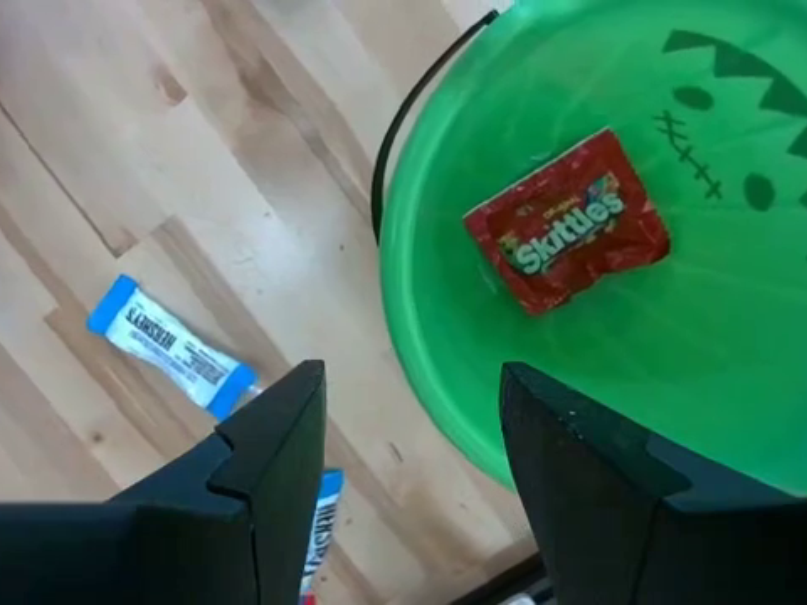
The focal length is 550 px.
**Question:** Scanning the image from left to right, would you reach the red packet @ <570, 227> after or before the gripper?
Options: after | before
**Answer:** after

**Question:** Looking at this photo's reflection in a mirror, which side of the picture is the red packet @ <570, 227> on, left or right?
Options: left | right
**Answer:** left

